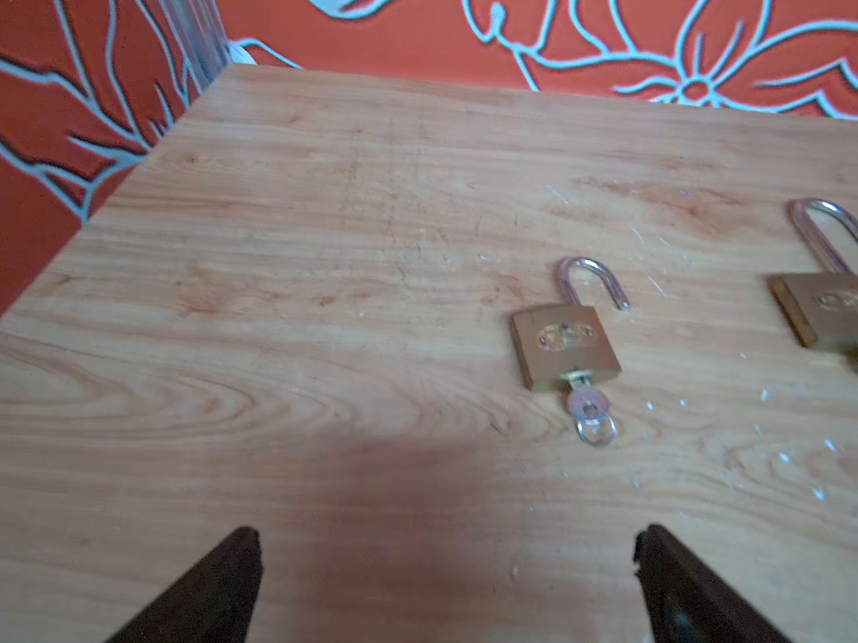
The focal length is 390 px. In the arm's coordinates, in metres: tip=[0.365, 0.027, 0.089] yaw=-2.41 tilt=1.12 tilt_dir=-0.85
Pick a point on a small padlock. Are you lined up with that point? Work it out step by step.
Small padlock: at (564, 348)
Where the gripper would land if it went straight down: (440, 587)
Offset right in the image ≈ 0.066 m
Offset up in the image ≈ 0.097 m
Image right, in the arm's axes = (cos(yaw), sin(yaw)) = (cos(-2.41), sin(-2.41)) = (-0.744, -0.668)
Image up, in the arm's axes = (-sin(yaw), cos(yaw)) = (0.668, -0.744)
Move = offset right · image right + offset up · image up = 0.066 · (-0.744, -0.668) + 0.097 · (0.668, -0.744) = (0.016, -0.116) m
Target = tip + move = (0.365, 0.027) + (0.016, -0.116) = (0.381, -0.089) m
Length of the move = √(0.016² + (-0.116)²) = 0.117 m
Lined up (within 0.02 m)? 0.117 ≥ 0.02, so no
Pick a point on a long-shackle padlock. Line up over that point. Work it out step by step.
Long-shackle padlock: at (842, 312)
Where the gripper would land if it went straight down: (440, 587)
Offset right in the image ≈ 0.231 m
Offset up in the image ≈ 0.119 m
Image right, in the arm's axes = (cos(yaw), sin(yaw)) = (cos(-2.41), sin(-2.41)) = (-0.744, -0.668)
Image up, in the arm's axes = (-sin(yaw), cos(yaw)) = (0.668, -0.744)
Move = offset right · image right + offset up · image up = 0.231 · (-0.744, -0.668) + 0.119 · (0.668, -0.744) = (-0.092, -0.243) m
Target = tip + move = (0.365, 0.027) + (-0.092, -0.243) = (0.273, -0.216) m
Length of the move = √((-0.092)² + (-0.243)²) = 0.260 m
Lined up before moving (within 0.02 m)? 0.260 ≥ 0.02, so no
